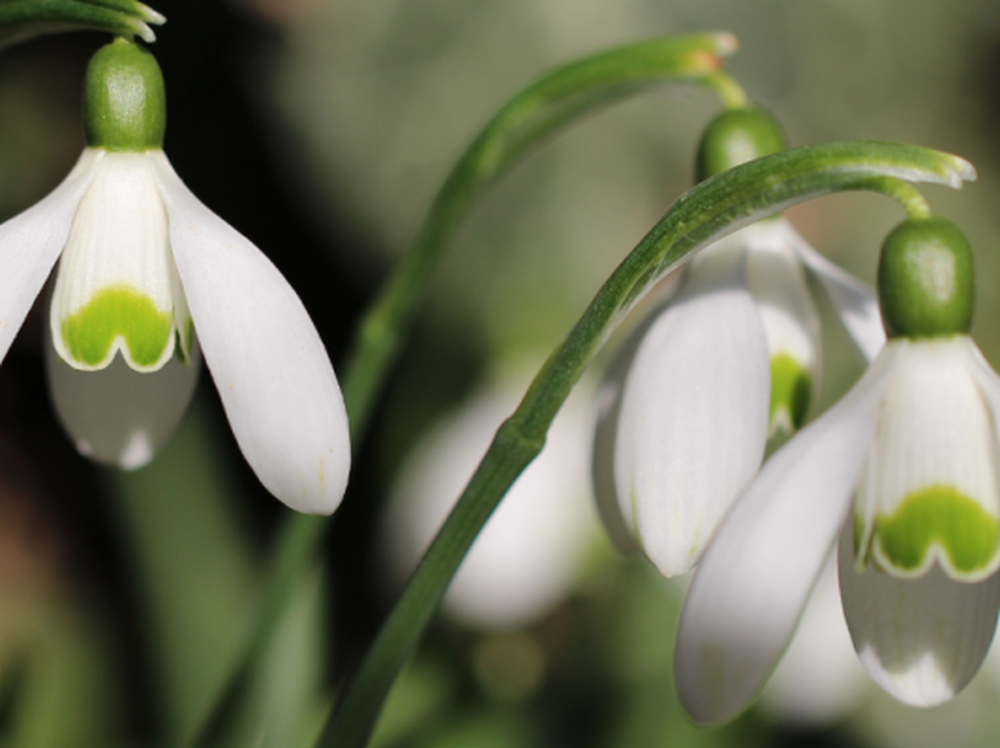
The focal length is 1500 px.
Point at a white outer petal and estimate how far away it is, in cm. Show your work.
Pixel: (770, 557)
Edge pixels: (691, 715), (882, 355)
Size in pixels = √((882 - 691)² + (715 - 355)²) = 408 px
Actual size ≈ 2.2 cm
Depth = focal length · actual size / size in pixels = 1500 · 2.2 / 408 = 8.1 cm
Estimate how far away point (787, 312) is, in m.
0.100
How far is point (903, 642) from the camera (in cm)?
8.9
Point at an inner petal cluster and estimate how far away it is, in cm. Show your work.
Pixel: (931, 473)
Edge pixels: (922, 574), (935, 342)
Size in pixels = √((935 - 922)² + (574 - 342)²) = 232 px
Actual size ≈ 1.3 cm
Depth = focal length · actual size / size in pixels = 1500 · 1.3 / 232 = 8.4 cm
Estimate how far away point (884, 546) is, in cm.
8.2
